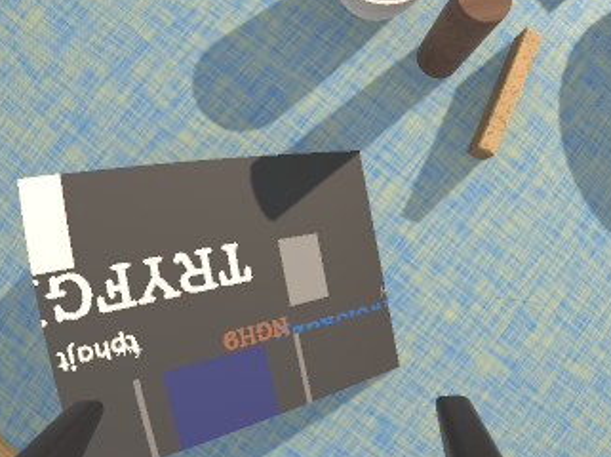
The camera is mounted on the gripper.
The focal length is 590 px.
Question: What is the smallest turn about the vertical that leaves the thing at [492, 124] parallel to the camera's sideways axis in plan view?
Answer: 66 degrees

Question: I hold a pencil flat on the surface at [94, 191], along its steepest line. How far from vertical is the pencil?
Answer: 54 degrees

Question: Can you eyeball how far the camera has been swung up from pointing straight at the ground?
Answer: 3 degrees

